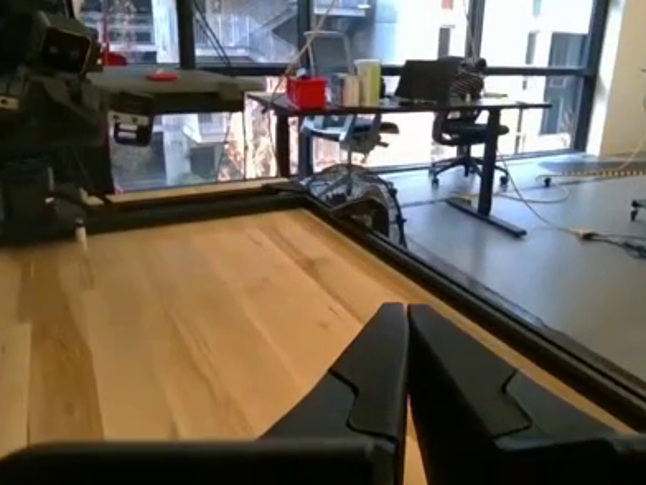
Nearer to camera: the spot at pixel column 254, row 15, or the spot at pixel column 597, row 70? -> the spot at pixel column 254, row 15
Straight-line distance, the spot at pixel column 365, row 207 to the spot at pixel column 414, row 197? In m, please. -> about 3.33 m
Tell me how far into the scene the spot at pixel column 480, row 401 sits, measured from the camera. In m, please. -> about 0.06 m
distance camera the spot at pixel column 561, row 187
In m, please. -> about 4.26 m
